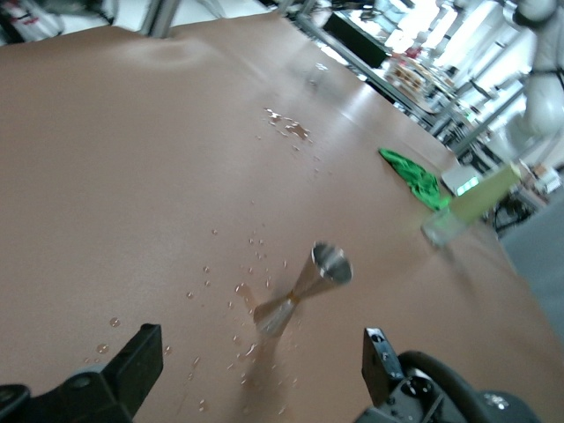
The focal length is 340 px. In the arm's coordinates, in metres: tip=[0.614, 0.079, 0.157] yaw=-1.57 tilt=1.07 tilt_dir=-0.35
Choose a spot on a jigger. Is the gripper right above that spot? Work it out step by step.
Jigger: at (328, 270)
Going straight down, the gripper lands: below the picture
Gap right in the picture ~ 0.092 m
Gap up in the picture ~ 0.126 m
Picture right, in the arm's axes = (cos(yaw), sin(yaw)) = (cos(-1.57), sin(-1.57)) = (0.001, -1.000)
Picture up, in the arm's axes = (-sin(yaw), cos(yaw)) = (1.000, 0.001)
Move = gap right * picture right + gap up * picture up = 0.092 * (0.001, -1.000) + 0.126 * (1.000, 0.001) = (0.126, -0.092) m
Target = tip + move = (0.614, 0.079) + (0.126, -0.092) = (0.740, -0.013) m
Distance to move = sqrt(0.126**2 + (-0.092)**2) = 0.156 m
Lined up (within 0.02 m)? 0.156 >= 0.02, so no
